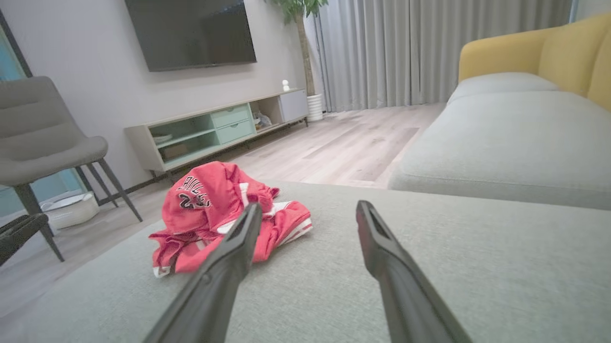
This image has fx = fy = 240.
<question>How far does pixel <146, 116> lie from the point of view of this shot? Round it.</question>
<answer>It's roughly 1.95 metres from the lens.</answer>
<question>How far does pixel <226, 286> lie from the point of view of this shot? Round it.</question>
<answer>It's roughly 0.07 metres from the lens.</answer>
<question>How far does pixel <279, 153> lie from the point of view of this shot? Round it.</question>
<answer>It's roughly 2.19 metres from the lens.</answer>
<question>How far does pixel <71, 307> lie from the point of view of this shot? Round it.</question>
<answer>It's roughly 0.31 metres from the lens.</answer>
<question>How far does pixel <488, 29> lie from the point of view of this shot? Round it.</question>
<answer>It's roughly 2.50 metres from the lens.</answer>
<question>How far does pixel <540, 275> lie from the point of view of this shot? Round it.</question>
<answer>It's roughly 0.20 metres from the lens.</answer>
